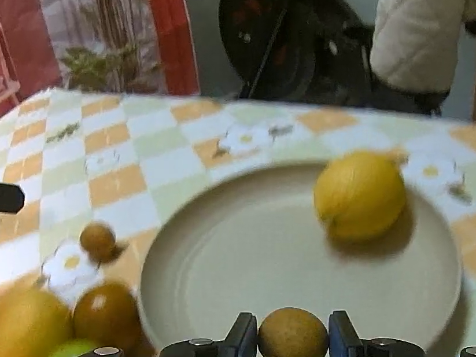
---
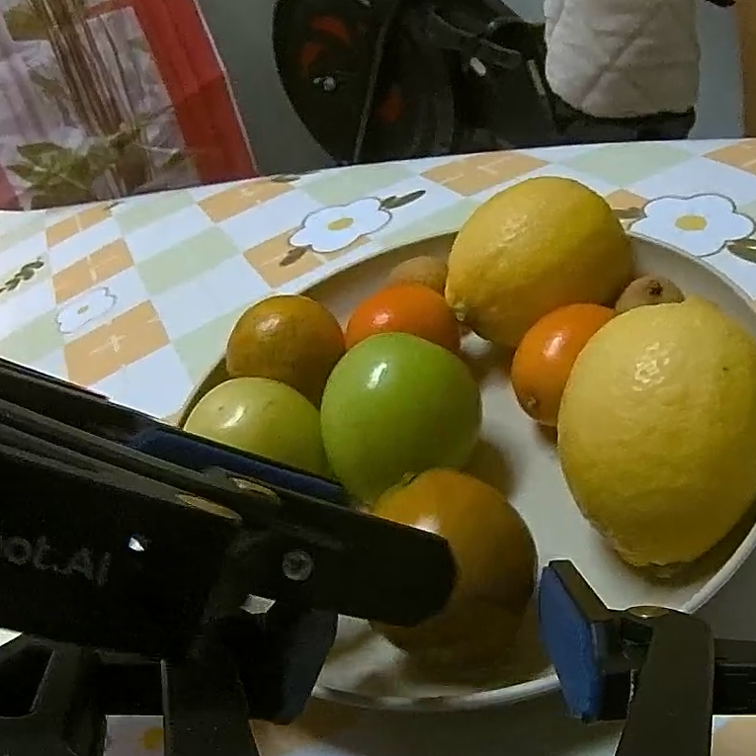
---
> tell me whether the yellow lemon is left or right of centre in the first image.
right
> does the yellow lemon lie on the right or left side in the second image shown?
right
